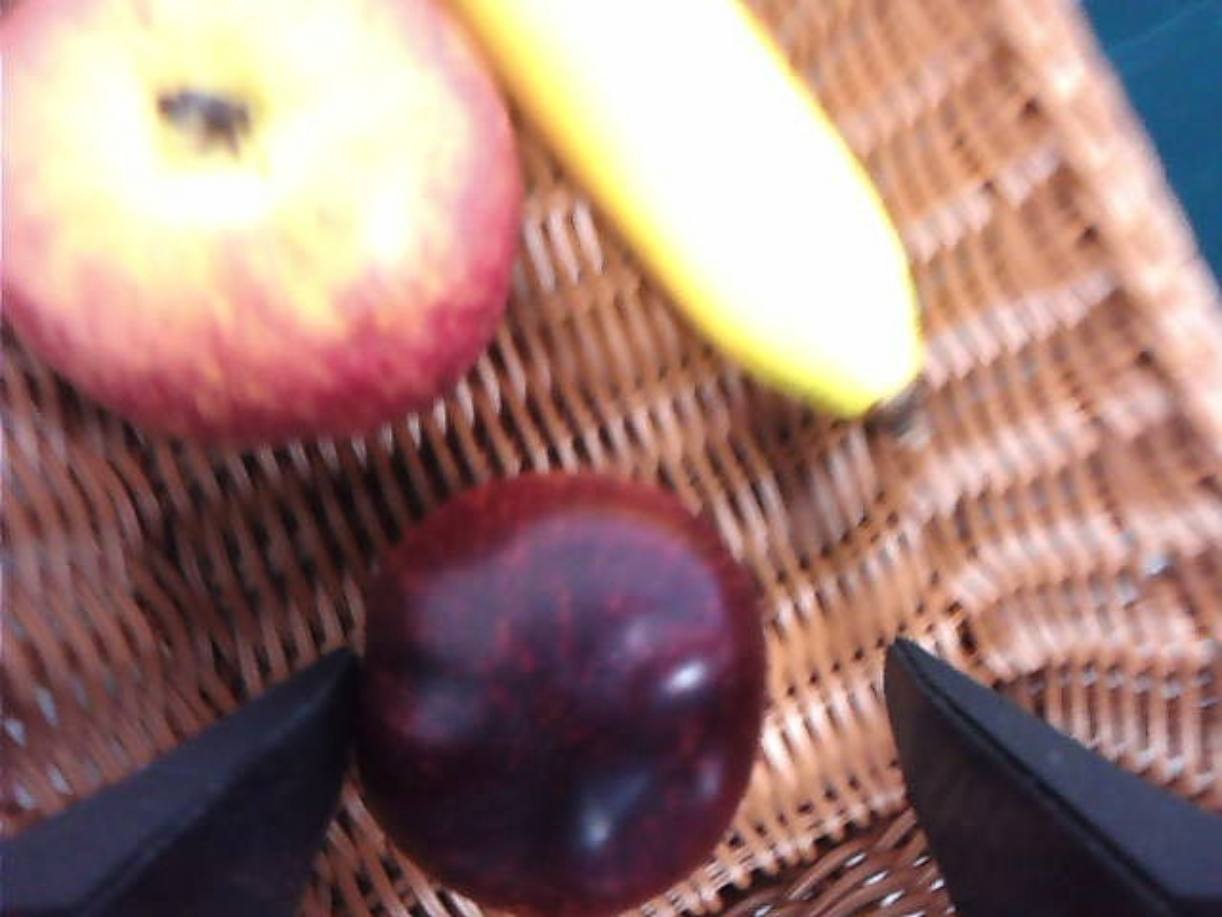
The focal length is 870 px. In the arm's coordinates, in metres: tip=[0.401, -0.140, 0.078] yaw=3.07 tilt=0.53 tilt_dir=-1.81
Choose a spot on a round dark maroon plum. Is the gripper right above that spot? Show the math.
Round dark maroon plum: pixel (562, 682)
Going straight down, the gripper lands at: (632, 668)
Offset right in the picture ≈ -0.011 m
Offset up in the picture ≈ -0.001 m
Picture right, in the arm's axes = (cos(yaw), sin(yaw)) = (cos(3.07), sin(3.07)) = (-0.997, 0.072)
Picture up, in the arm's axes = (-sin(yaw), cos(yaw)) = (-0.072, -0.997)
Move = offset right · picture right + offset up · picture up = -0.011 · (-0.997, 0.072) + (-0.001) · (-0.072, -0.997) = (0.011, 0.000) m
New position = tip + move = (0.401, -0.140) + (0.011, 0.000) = (0.412, -0.140) m
Length of the move = √(0.011² + 0.000²) = 0.011 m
Lined up (within 0.02 m)? 0.011 < 0.02, so yes
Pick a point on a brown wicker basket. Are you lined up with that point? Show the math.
Brown wicker basket: pixel (1037, 535)
Going straight down, the gripper lands at: (632, 668)
Offset right in the picture ≈ 0.074 m
Offset up in the picture ≈ 0.020 m
Picture right, in the arm's axes = (cos(yaw), sin(yaw)) = (cos(3.07), sin(3.07)) = (-0.997, 0.072)
Picture up, in the arm's axes = (-sin(yaw), cos(yaw)) = (-0.072, -0.997)
Move = offset right · picture right + offset up · picture up = 0.074 · (-0.997, 0.072) + 0.020 · (-0.072, -0.997) = (-0.075, -0.015) m
New position = tip + move = (0.401, -0.140) + (-0.075, -0.015) = (0.326, -0.155) m
Length of the move = √((-0.075)² + (-0.015)²) = 0.076 m
Lined up (within 0.02 m)? 0.076 ≥ 0.02, so no
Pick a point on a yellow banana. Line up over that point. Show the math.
Yellow banana: pixel (673, 106)
Going straight down, the gripper lands at: (632, 668)
Offset right in the picture ≈ 0.006 m
Offset up in the picture ≈ 0.085 m
Picture right, in the arm's axes = (cos(yaw), sin(yaw)) = (cos(3.07), sin(3.07)) = (-0.997, 0.072)
Picture up, in the arm's axes = (-sin(yaw), cos(yaw)) = (-0.072, -0.997)
Move = offset right · picture right + offset up · picture up = 0.006 · (-0.997, 0.072) + 0.085 · (-0.072, -0.997) = (-0.012, -0.084) m
New position = tip + move = (0.401, -0.140) + (-0.012, -0.084) = (0.389, -0.224) m
Length of the move = √((-0.012)² + (-0.084)²) = 0.085 m
Lined up before moving (within 0.02 m)? 0.085 ≥ 0.02, so no
